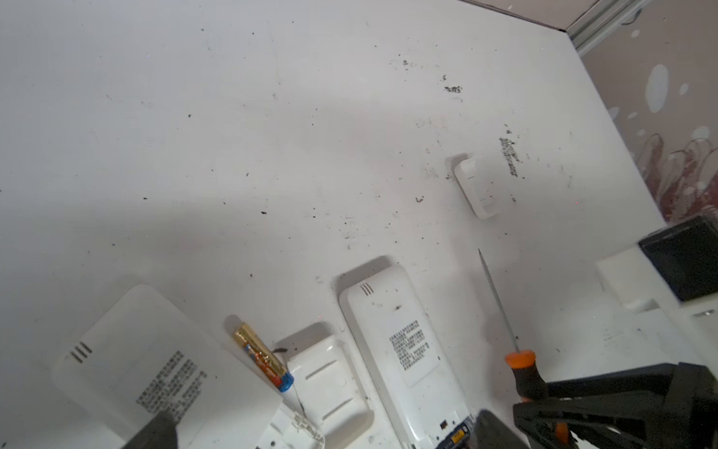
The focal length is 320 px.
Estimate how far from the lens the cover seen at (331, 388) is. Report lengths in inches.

It's about 7.5 inches away.

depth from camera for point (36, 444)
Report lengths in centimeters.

It's roughly 12.0 centimeters from the lens.

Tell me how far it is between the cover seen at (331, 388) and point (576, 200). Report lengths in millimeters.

~368 millimeters

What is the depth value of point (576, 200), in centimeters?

Point (576, 200) sits about 41.3 centimeters away.

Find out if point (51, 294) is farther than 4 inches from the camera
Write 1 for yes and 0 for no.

1

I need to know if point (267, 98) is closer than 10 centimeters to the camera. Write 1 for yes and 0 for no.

0

